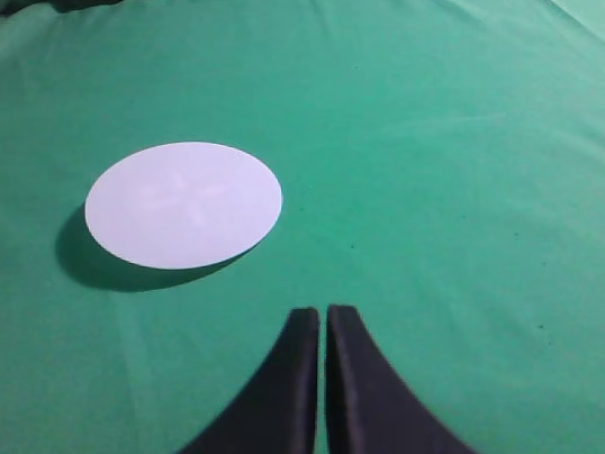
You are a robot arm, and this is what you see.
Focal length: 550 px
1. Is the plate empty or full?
Empty
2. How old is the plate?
Can't tell from the photo
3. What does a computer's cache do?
It keeps frequently used data close at hand so it can be accessed faster.
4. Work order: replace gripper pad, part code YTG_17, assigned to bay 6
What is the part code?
The part code is YTG_17.
5. What's the z-distance of the flat white round plate at column 182, row 202 from the camera in centimeters? Answer in a sentence.
The camera is 34.4cm from the flat white round plate at column 182, row 202.
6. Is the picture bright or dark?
Bright and evenly lit
